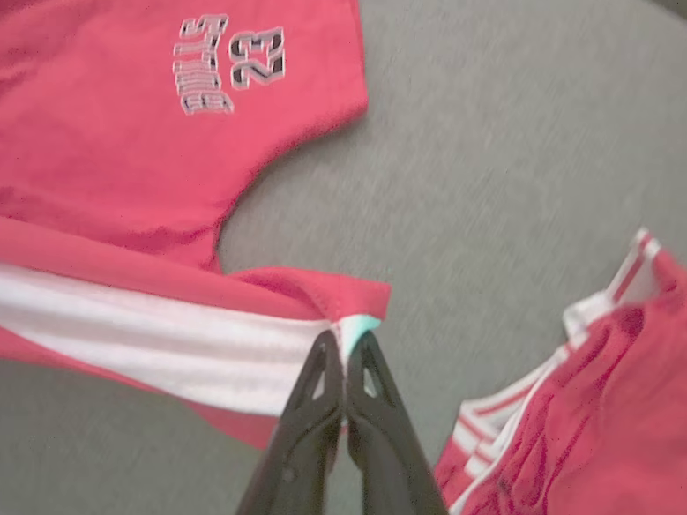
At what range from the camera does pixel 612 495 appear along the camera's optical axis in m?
0.17

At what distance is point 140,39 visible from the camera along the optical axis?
0.26 m

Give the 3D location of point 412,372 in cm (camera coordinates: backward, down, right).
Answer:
(-21.0, 5.7, 3.4)

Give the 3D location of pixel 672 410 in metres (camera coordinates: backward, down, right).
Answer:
(-0.170, 0.062, 0.135)

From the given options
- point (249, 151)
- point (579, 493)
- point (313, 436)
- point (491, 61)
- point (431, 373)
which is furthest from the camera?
point (491, 61)

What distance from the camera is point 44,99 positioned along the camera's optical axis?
244 millimetres

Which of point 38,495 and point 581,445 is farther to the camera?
point 38,495

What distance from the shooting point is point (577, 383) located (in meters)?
0.18

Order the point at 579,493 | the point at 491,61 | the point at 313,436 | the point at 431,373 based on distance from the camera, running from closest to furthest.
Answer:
the point at 313,436 → the point at 579,493 → the point at 431,373 → the point at 491,61

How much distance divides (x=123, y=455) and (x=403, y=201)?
19.6 cm

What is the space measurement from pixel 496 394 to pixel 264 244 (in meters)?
0.14

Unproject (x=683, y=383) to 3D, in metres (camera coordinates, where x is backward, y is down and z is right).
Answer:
(-0.169, 0.051, 0.138)

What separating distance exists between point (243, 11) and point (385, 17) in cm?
8.1

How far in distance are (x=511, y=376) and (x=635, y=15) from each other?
0.780 feet

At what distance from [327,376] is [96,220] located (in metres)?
0.19

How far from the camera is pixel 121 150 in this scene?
0.24 m

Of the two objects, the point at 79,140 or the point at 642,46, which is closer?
the point at 79,140

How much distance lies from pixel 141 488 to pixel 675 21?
1.354 feet

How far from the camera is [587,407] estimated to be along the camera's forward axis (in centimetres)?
18.1

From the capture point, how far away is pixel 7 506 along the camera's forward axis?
21.6 centimetres

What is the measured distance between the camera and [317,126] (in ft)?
0.76

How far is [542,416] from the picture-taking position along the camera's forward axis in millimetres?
190

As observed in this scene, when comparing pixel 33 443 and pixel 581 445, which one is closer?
pixel 581 445
